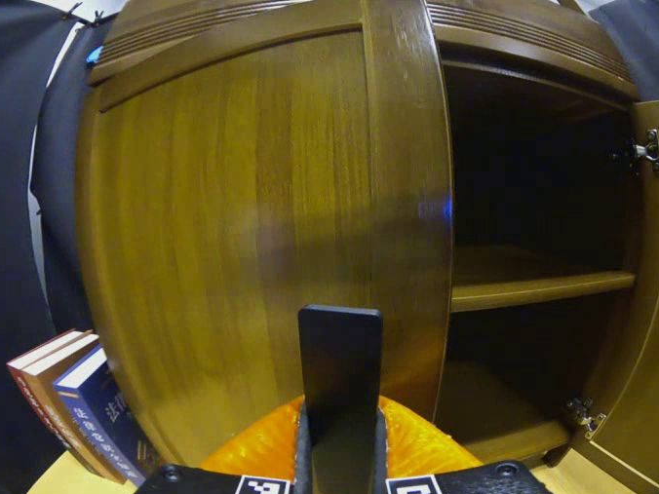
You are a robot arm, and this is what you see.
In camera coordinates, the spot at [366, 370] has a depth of 0.107 meters.
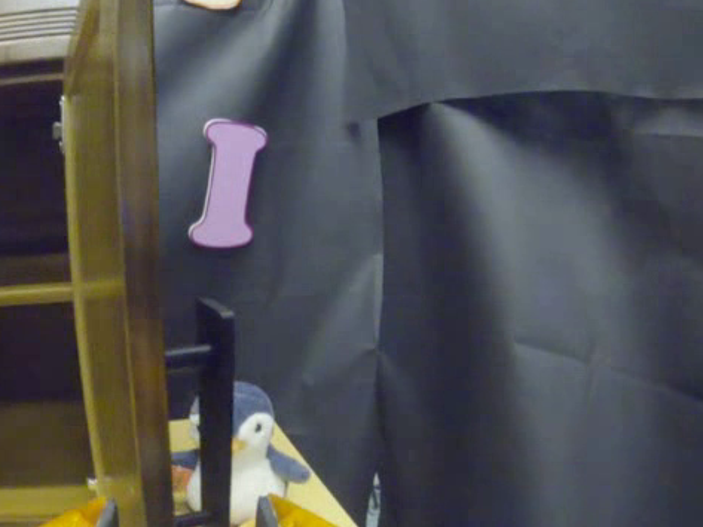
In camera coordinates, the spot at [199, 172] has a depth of 0.987 meters.
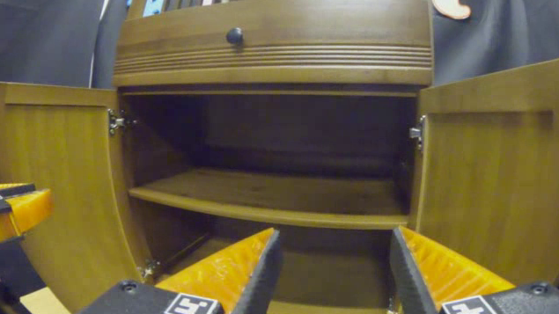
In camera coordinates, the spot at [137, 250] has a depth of 0.523 meters.
